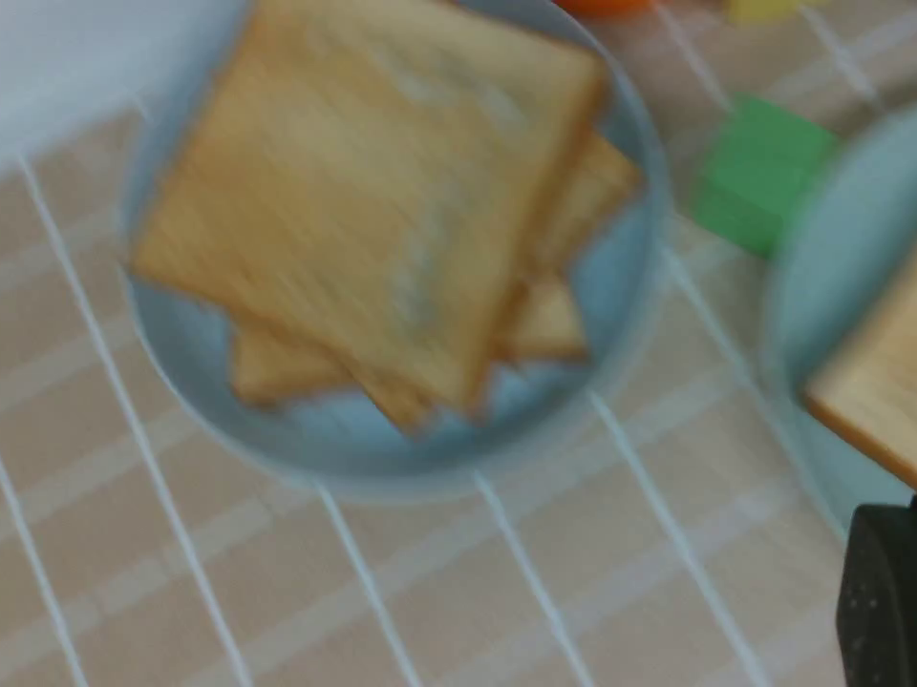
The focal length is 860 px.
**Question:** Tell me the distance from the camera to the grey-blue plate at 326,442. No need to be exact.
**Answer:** roughly 292 mm

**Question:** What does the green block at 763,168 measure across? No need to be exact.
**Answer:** roughly 36 mm

